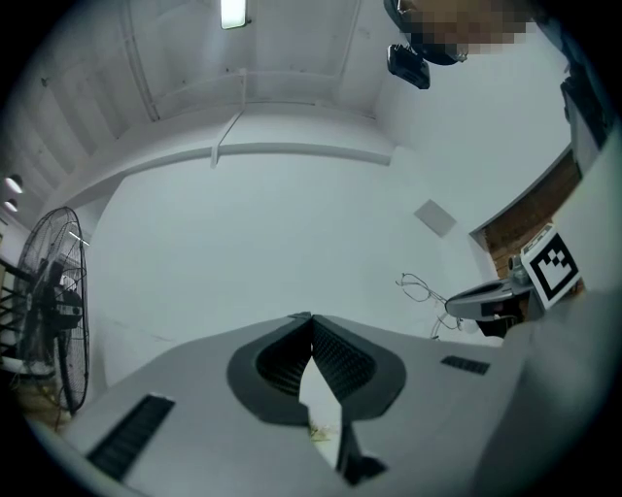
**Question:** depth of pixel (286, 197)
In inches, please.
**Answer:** It's about 26.8 in away.

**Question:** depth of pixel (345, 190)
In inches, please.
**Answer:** It's about 29.7 in away.

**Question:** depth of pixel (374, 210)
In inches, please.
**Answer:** It's about 28.4 in away.

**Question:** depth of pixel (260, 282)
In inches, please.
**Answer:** It's about 19.5 in away.

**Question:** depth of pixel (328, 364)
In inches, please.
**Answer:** It's about 3.3 in away.

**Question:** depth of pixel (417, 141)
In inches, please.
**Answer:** It's about 32.7 in away.

